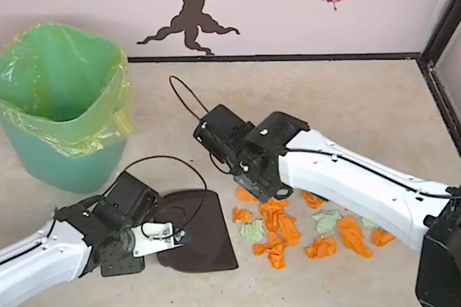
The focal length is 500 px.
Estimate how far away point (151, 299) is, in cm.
87.6
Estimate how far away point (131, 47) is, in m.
1.260
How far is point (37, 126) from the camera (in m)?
0.800
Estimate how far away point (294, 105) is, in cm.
115.0
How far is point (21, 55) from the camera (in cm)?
90.1
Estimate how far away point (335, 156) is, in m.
0.565
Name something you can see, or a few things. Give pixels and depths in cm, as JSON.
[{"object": "green bin with liner", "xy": [60, 95], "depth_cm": 107.5}]
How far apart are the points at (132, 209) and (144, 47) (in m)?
0.627
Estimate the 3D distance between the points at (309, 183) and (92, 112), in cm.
37.2
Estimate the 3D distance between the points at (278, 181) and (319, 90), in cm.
60.6
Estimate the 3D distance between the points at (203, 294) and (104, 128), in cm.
34.0
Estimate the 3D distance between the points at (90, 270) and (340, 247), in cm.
51.3
